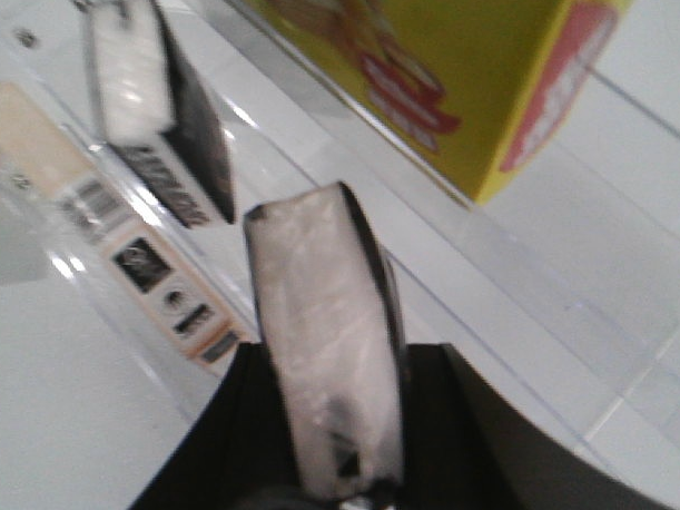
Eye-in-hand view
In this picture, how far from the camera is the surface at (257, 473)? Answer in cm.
8.4 cm
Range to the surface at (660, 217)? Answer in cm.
31.9 cm
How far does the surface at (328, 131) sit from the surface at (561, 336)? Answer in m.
0.178 m
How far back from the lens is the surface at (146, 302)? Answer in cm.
21.2 cm
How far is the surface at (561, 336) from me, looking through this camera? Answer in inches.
11.7 in
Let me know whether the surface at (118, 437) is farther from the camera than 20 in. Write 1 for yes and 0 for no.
0
